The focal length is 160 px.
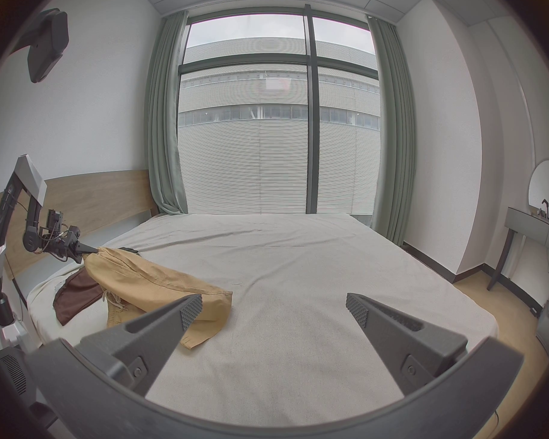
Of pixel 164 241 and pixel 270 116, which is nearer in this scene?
pixel 164 241

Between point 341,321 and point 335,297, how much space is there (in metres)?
0.095

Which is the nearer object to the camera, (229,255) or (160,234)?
(229,255)

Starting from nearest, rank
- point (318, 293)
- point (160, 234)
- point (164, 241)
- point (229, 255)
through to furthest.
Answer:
point (318, 293), point (229, 255), point (164, 241), point (160, 234)

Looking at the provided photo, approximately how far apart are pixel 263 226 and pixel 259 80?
4.742ft

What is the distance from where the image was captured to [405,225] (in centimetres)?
144.6

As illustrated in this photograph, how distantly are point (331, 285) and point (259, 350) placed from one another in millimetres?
330

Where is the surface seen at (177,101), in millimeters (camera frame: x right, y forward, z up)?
(-997, 1189, 1209)

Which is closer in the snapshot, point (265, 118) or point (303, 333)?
point (303, 333)

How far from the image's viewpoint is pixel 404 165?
127.0 centimetres

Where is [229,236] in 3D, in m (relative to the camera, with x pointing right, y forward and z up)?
(-0.282, 0.947, -0.104)

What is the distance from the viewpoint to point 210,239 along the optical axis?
0.890 meters

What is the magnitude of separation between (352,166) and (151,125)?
80.31 inches

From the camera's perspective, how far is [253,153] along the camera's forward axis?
143.2 centimetres

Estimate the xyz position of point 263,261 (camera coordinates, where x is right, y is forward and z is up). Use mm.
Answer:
(-48, 685, -186)

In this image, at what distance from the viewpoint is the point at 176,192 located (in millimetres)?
1375

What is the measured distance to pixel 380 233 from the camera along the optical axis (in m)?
1.464

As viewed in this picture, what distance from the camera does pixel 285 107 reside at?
1.328 metres

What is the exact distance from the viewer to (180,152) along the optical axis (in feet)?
4.452

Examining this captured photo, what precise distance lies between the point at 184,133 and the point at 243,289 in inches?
62.54

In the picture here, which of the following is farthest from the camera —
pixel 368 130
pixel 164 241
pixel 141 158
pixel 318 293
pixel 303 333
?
pixel 368 130

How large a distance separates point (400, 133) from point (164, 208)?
2497 mm

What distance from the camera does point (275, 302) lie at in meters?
0.449
